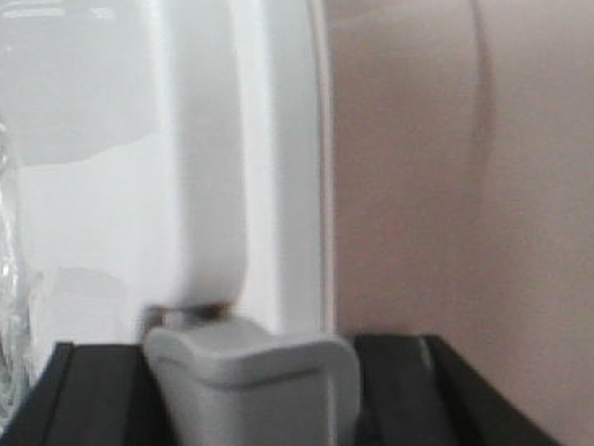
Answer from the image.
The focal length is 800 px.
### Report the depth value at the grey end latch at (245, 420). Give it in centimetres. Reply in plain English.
Relative to the camera, the grey end latch at (245, 420) sits at a depth of 9.6 cm.

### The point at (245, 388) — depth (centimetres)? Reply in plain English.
The distance from the camera to the point at (245, 388) is 9.5 cm.

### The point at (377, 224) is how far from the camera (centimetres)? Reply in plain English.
The point at (377, 224) has a depth from the camera of 11.6 cm.

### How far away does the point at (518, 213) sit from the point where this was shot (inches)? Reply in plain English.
The distance from the camera to the point at (518, 213) is 5.3 in.

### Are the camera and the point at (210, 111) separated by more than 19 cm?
no

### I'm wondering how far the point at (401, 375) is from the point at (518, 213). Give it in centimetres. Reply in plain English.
Measured in 3D, the distance from the point at (518, 213) to the point at (401, 375) is 4.4 cm.

